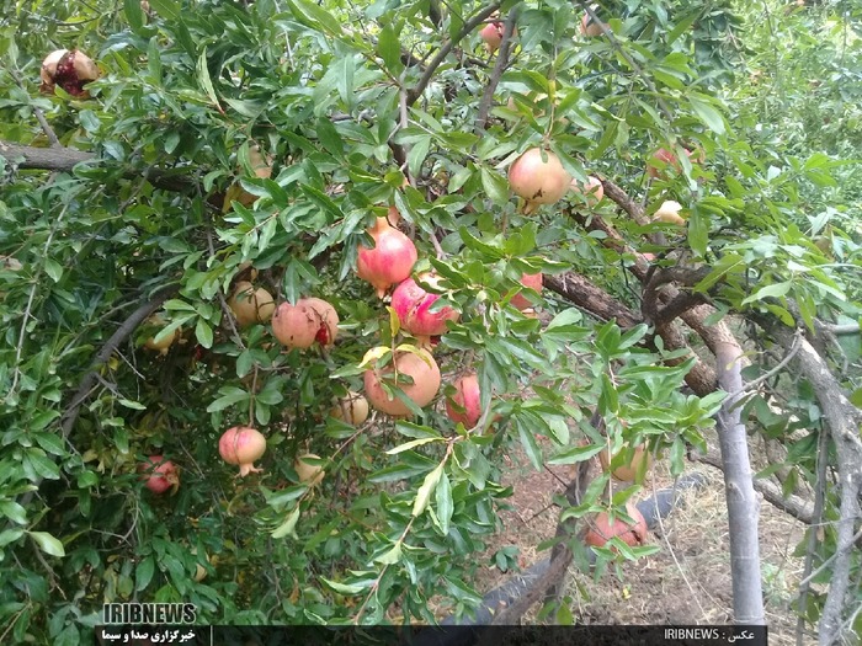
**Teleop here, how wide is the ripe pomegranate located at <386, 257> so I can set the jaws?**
approx. 0.07m

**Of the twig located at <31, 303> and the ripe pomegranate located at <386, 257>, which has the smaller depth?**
the ripe pomegranate

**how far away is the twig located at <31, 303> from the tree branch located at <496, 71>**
approx. 0.78m

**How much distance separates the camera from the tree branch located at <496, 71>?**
approx. 1.33m

